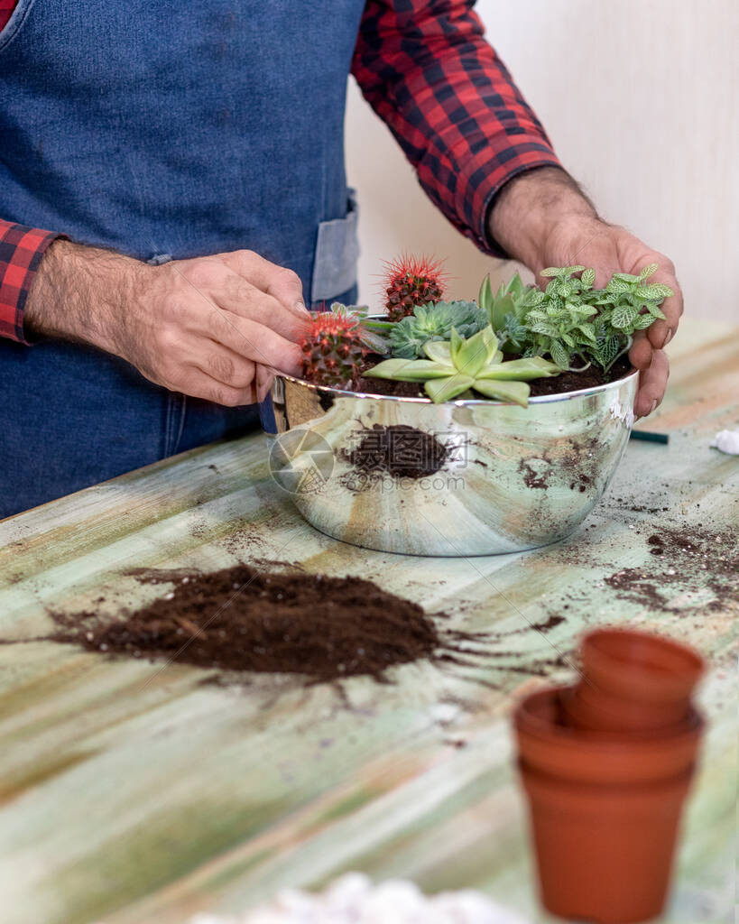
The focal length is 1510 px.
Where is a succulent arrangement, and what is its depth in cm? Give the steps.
Location: (481, 332)
Edges: (304, 348), (661, 312)
Size in pixels = √((661 − 304)² + (348 − 312)²) = 359 px
Actual size ≈ 25.6 cm
Depth = focal length × actual size ÷ size in pixels = 1510 × 25.6 ÷ 359 = 107.7 cm
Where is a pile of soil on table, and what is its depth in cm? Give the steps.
Location: (272, 627)
Edges: (54, 620), (472, 635)
Size in pixels = √((472 − 54)² + (635 − 620)²) = 418 px
Actual size ≈ 26.7 cm
Depth = focal length × actual size ÷ size in pixels = 1510 × 26.7 ÷ 418 = 96.5 cm
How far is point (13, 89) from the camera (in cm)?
122.3
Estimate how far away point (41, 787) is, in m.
0.838
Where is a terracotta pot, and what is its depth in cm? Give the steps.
Location: (600, 745)
Edges: (517, 733), (695, 759)
Size in pixels = √((695 − 517)² + (759 − 733)²) = 180 px
Actual size ≈ 8.5 cm
Depth = focal length × actual size ÷ size in pixels = 1510 × 8.5 ÷ 180 = 71.3 cm
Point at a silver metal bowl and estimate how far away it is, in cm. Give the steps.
Location: (471, 479)
Edges: (272, 466), (615, 466)
Size in pixels = 615 − 272 = 343 px
Actual size ≈ 23.6 cm
Depth = focal length × actual size ÷ size in pixels = 1510 × 23.6 ÷ 343 = 103.9 cm
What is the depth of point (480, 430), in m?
1.006
